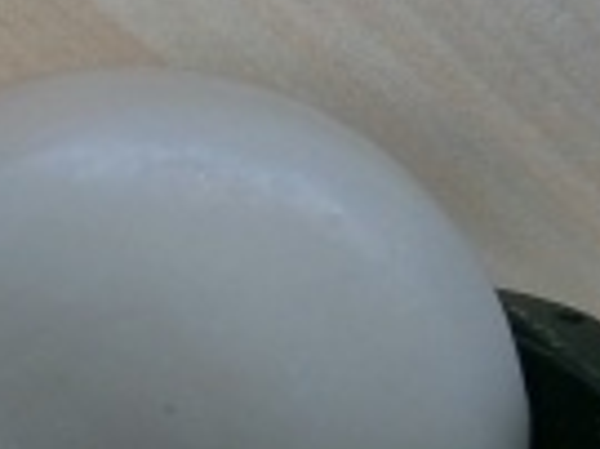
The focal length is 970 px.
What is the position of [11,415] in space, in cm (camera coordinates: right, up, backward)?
(-2.2, -1.5, -7.1)

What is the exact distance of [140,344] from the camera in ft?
0.236

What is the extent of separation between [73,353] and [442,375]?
0.029 meters

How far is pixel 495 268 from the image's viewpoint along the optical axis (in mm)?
129

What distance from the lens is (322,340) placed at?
76 mm

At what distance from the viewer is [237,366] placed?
0.243 feet

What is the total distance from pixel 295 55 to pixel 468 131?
0.023 m

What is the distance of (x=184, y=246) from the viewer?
72 mm

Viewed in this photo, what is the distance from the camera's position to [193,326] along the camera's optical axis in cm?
7.3

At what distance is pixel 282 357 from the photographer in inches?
2.95

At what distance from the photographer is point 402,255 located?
80mm

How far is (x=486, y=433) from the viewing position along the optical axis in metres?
0.084

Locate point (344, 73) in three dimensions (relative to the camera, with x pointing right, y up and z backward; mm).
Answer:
(4, 17, -119)

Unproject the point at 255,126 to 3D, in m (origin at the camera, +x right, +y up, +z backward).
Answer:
(-0.004, 0.008, -0.078)
